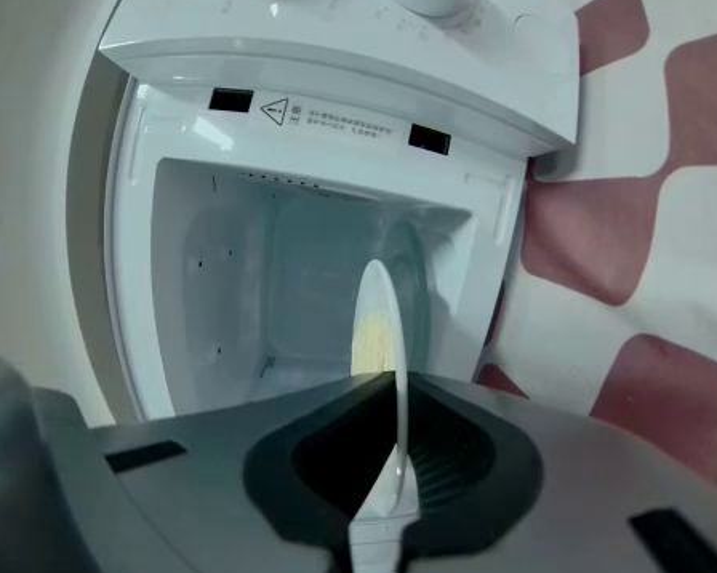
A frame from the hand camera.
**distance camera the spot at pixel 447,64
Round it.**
0.07 meters

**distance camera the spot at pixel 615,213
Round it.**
0.07 meters

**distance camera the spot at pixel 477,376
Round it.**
0.17 meters

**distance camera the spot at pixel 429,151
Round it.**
0.11 meters

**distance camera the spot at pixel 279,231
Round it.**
0.36 meters

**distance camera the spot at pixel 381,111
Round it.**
0.10 meters

